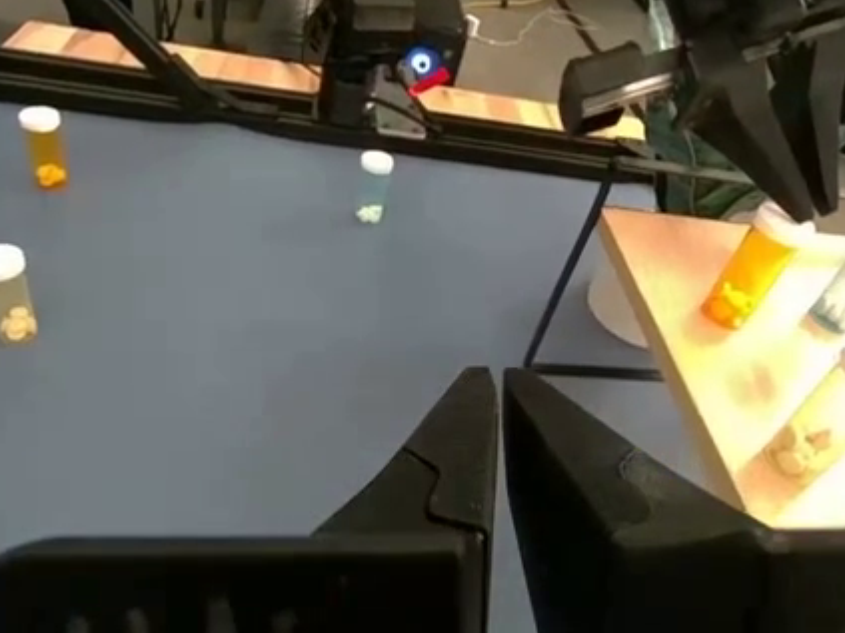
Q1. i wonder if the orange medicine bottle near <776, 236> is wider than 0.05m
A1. Nope

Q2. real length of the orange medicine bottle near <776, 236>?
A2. 0.062m

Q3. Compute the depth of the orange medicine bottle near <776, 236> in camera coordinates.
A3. 0.299m

